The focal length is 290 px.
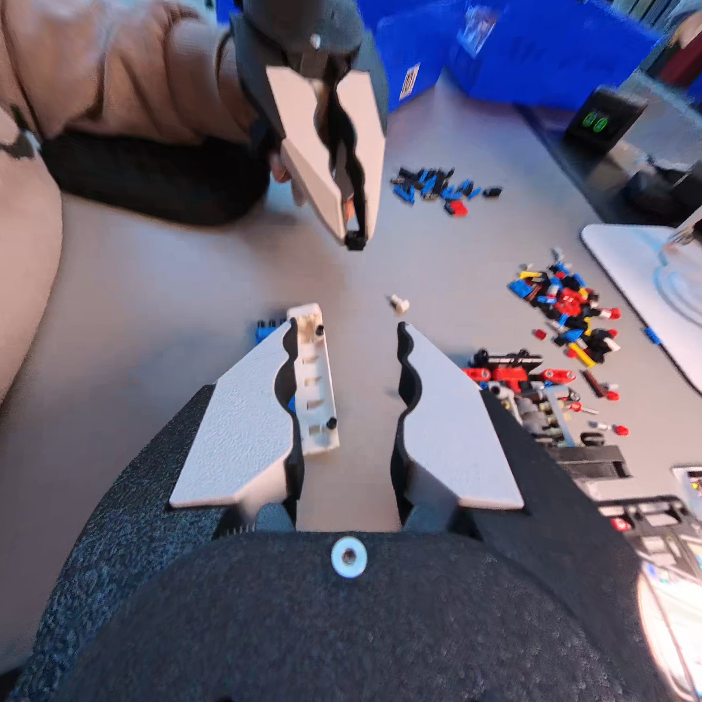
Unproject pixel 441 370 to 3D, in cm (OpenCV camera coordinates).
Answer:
(3.1, 0.7, 10.0)

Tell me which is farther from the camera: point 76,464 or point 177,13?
point 177,13

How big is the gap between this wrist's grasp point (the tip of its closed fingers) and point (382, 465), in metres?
0.093

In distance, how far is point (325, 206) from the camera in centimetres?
17.5

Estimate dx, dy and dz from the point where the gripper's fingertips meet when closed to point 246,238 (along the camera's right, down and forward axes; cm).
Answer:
(-9.3, -8.6, 10.8)

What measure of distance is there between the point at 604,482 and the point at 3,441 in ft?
1.188

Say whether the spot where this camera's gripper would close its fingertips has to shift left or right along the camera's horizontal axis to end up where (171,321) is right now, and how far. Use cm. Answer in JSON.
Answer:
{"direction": "left", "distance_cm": 12.8}

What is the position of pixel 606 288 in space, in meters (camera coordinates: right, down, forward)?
(0.261, -0.064, 0.301)

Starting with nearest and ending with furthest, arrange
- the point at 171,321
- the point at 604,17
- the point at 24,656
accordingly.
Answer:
the point at 24,656 < the point at 171,321 < the point at 604,17

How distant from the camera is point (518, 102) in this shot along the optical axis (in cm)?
50.8

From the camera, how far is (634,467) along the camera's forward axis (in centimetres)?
20.6

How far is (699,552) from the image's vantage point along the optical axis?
0.385 ft

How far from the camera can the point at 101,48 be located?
0.235m

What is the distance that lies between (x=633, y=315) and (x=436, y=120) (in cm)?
36.9

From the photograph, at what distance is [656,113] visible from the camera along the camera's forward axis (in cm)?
239.4

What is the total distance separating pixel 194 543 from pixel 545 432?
192mm

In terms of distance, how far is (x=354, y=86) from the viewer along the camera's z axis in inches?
7.19

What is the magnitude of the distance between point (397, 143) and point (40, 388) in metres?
0.435

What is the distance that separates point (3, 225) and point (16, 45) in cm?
16.2

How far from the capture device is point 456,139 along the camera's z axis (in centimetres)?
41.5

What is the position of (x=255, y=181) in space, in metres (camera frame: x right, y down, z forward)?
(-0.091, -0.163, 0.283)

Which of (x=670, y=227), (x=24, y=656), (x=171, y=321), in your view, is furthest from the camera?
(x=670, y=227)

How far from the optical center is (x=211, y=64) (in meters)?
0.223

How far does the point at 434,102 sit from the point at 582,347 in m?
0.449

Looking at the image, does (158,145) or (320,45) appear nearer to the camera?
(320,45)

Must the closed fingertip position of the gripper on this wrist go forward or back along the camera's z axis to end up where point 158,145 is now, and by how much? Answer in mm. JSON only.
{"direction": "forward", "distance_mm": 125}

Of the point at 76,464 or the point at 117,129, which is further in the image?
the point at 117,129
